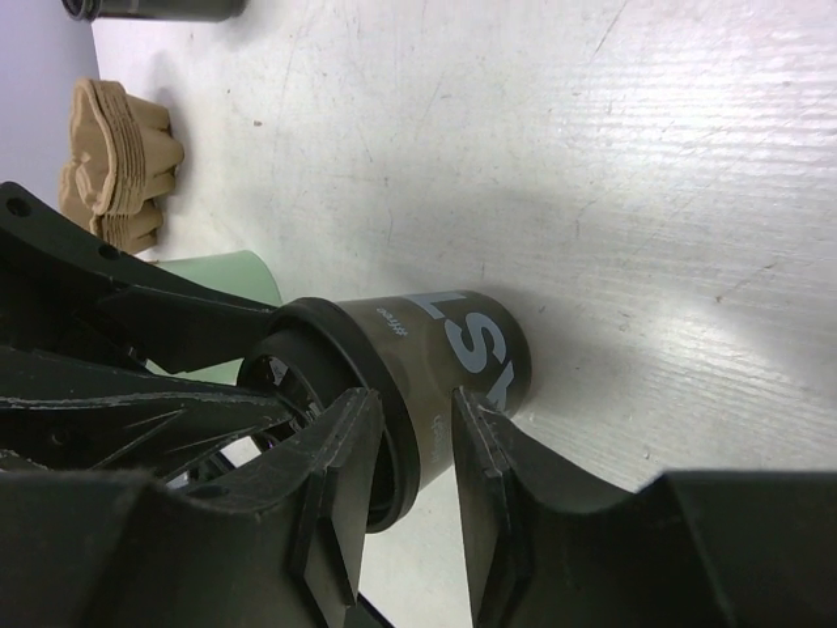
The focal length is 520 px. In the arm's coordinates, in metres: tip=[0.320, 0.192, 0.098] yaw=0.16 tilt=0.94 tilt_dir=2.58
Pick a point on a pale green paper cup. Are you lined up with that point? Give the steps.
Pale green paper cup: pixel (239, 274)
Going straight down, the gripper lands at: (573, 310)
Offset right in the picture ≈ -0.264 m
Offset up in the picture ≈ -0.028 m (measured in the arm's xy plane; from this camera angle, the point appears above the landing spot)
Picture right, in the arm's axes = (cos(yaw), sin(yaw)) = (cos(0.16), sin(0.16)) = (0.987, 0.159)
Picture up, in the arm's axes = (-sin(yaw), cos(yaw)) = (-0.159, 0.987)
Move = offset right × picture right + offset up × picture up = -0.264 × (0.987, 0.159) + (-0.028) × (-0.159, 0.987) = (-0.256, -0.070) m
Target = tip + move = (0.320, 0.192) + (-0.256, -0.070) = (0.064, 0.122) m
Length of the move = √((-0.256)² + (-0.070)²) = 0.265 m
Lined up (within 0.02 m)? 0.265 ≥ 0.02, so no
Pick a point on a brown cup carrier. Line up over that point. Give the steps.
Brown cup carrier: pixel (123, 162)
Going straight down, the gripper lands at: (573, 310)
Offset right in the picture ≈ -0.394 m
Offset up in the picture ≈ 0.051 m
Picture right, in the arm's axes = (cos(yaw), sin(yaw)) = (cos(0.16), sin(0.16)) = (0.987, 0.159)
Picture up, in the arm's axes = (-sin(yaw), cos(yaw)) = (-0.159, 0.987)
Move = offset right × picture right + offset up × picture up = -0.394 × (0.987, 0.159) + 0.051 × (-0.159, 0.987) = (-0.397, -0.012) m
Target = tip + move = (0.320, 0.192) + (-0.397, -0.012) = (-0.077, 0.180) m
Length of the move = √((-0.397)² + (-0.012)²) = 0.397 m
Lined up before the move (within 0.02 m)? 0.397 ≥ 0.02, so no
